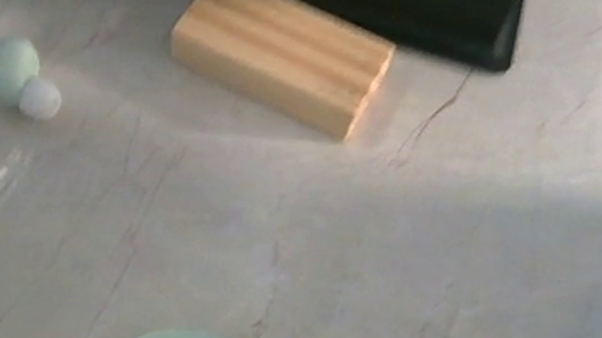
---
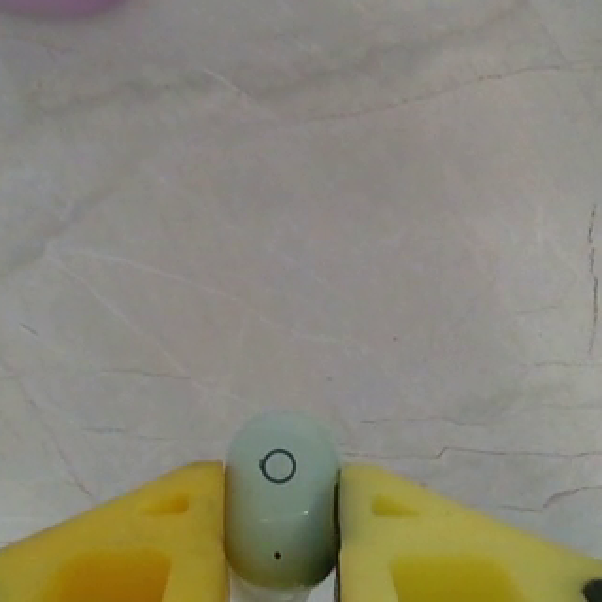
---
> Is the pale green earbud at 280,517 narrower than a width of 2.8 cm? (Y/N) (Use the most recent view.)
Y
